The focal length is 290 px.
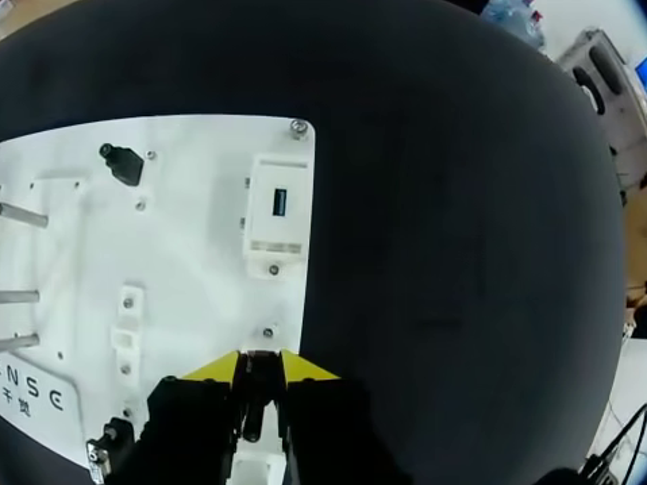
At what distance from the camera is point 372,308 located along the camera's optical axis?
0.150 m

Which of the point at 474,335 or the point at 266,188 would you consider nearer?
the point at 266,188

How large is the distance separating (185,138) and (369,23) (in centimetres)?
17.6

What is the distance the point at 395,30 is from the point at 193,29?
0.163 metres

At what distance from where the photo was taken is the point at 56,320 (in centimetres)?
11.2

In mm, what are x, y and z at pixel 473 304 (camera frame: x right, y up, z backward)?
(96, -37, -160)

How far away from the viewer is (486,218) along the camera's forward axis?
16.9cm

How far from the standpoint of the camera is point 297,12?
0.578 feet

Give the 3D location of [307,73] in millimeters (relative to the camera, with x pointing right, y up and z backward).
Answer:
(-6, 112, -166)

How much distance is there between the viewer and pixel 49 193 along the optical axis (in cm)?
12.0

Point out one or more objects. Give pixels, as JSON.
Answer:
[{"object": "cable plug", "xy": [257, 388]}]

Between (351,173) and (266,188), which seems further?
(351,173)

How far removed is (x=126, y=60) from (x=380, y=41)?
0.655 feet

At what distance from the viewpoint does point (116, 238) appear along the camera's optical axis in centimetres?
12.8

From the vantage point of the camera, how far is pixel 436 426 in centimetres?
14.7

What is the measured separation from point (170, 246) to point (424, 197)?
0.146m

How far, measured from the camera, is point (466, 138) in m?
0.177
